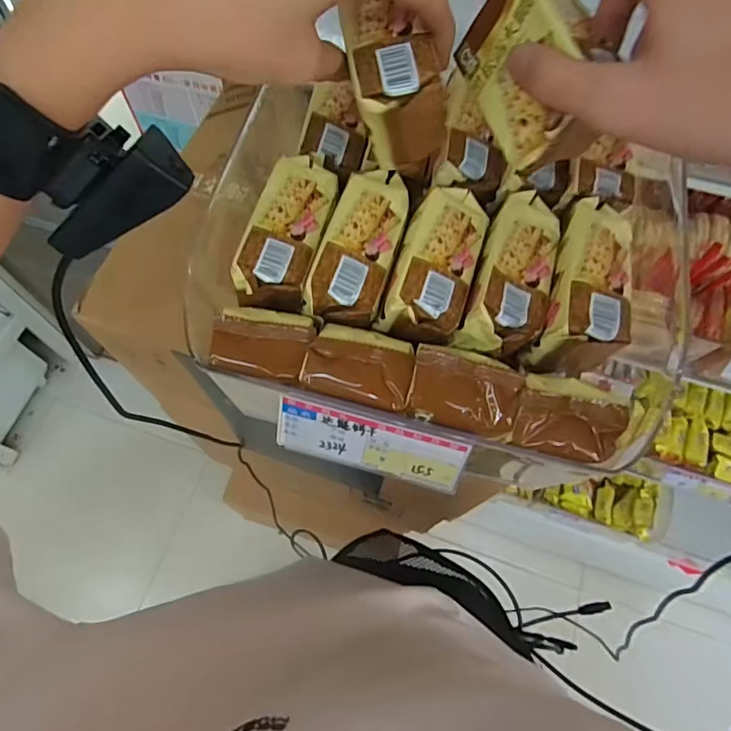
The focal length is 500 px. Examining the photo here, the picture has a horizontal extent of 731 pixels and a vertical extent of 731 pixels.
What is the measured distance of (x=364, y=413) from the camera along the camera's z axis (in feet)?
0.90

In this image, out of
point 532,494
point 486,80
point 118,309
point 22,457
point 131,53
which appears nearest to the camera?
point 131,53

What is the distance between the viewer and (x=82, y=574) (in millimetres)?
1507

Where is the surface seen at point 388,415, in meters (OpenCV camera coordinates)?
(0.012, 0.026, 0.272)

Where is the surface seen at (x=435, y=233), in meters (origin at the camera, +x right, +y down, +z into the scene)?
(0.040, -0.077, 0.292)

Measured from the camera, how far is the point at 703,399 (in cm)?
92.9

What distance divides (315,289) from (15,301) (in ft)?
4.86

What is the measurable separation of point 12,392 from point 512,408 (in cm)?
171.9

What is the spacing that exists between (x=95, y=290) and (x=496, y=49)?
0.36 meters

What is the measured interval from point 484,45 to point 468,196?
80mm

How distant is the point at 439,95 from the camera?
9.88 inches

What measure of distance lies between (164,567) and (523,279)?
157.7 centimetres

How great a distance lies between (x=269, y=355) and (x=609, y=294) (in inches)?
7.57

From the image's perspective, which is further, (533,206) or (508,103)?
(533,206)

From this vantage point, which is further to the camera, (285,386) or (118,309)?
(118,309)

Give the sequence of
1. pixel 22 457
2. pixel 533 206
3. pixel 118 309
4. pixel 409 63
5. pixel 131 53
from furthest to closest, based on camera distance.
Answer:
pixel 22 457 > pixel 118 309 > pixel 533 206 > pixel 409 63 > pixel 131 53

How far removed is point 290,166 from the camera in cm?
30.9

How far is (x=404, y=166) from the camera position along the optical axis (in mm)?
284

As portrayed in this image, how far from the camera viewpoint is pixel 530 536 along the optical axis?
61.48 inches

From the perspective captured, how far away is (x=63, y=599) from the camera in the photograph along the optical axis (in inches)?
57.84

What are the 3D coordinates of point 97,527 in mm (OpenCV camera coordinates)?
(-850, 506, 1552)

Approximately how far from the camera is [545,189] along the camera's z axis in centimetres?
32.4

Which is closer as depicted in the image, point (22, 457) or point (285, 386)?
point (285, 386)
